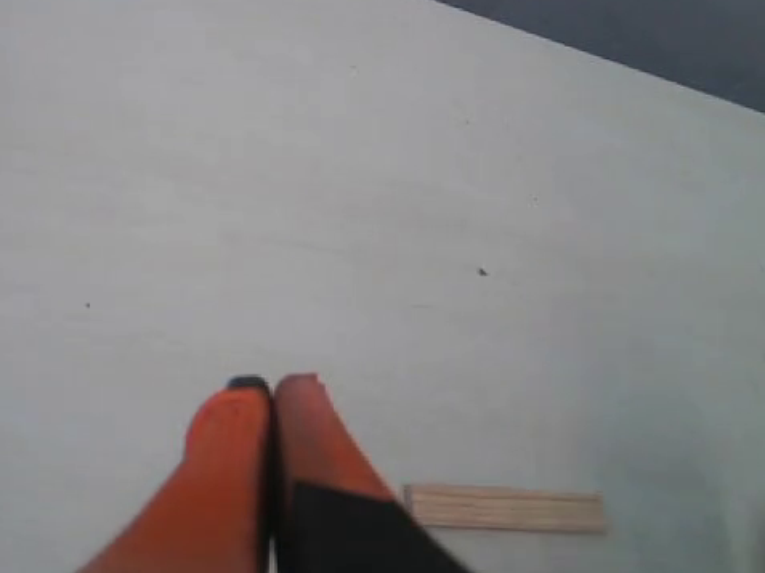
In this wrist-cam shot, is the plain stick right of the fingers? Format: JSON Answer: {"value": true}
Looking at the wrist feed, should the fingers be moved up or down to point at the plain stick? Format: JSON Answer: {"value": "down"}
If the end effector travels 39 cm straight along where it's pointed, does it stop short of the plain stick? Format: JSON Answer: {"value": false}
